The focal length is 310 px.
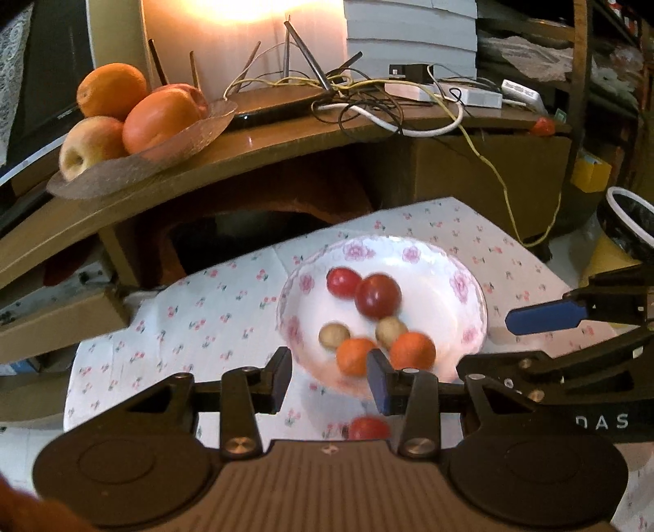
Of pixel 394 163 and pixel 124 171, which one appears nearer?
pixel 124 171

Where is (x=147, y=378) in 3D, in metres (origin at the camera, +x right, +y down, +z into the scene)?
(-0.176, 0.092, 0.247)

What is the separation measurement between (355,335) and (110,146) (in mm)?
302

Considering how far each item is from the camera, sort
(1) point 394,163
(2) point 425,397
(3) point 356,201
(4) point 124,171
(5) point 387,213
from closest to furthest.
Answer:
(2) point 425,397
(4) point 124,171
(5) point 387,213
(1) point 394,163
(3) point 356,201

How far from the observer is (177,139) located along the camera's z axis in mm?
225

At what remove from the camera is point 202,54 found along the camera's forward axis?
1.526 feet

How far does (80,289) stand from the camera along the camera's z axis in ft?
0.891

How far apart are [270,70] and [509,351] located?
689 mm

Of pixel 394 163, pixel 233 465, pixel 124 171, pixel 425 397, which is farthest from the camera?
pixel 394 163

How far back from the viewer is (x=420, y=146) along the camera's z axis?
0.373 meters

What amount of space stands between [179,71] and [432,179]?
0.551 m

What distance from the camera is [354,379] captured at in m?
0.224

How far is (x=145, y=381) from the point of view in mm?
244

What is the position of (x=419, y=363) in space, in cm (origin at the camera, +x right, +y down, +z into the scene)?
(6.6, 5.8, 21.1)

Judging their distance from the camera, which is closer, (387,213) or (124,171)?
(124,171)

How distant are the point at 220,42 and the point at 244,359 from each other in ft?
2.068

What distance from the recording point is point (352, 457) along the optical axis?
0.054 meters

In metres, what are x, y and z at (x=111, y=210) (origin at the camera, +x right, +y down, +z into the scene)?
(-0.214, -0.072, 0.237)

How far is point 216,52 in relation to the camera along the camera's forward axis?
476 mm

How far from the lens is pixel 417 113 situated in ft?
1.211

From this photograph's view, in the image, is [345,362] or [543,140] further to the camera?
[543,140]

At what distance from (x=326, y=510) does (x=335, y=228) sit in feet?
1.187

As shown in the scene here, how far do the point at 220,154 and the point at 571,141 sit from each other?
688 mm
